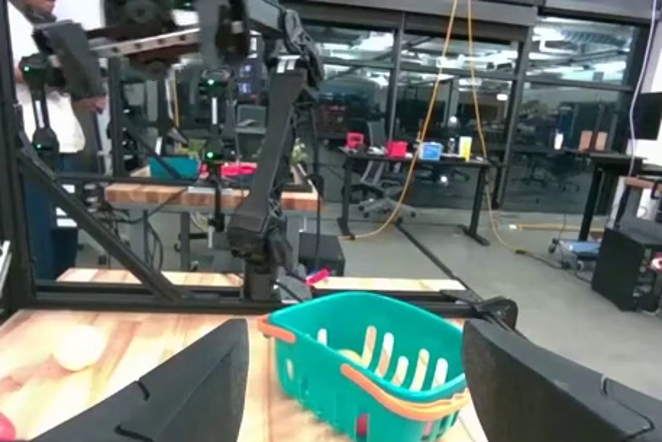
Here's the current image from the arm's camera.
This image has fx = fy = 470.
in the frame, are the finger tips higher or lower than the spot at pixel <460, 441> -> Higher.
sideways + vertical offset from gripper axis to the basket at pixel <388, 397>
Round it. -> Right 0.04 m; down 0.21 m.
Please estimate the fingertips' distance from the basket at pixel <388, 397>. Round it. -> 0.33 m.
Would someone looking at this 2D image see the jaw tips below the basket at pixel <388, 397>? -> No.
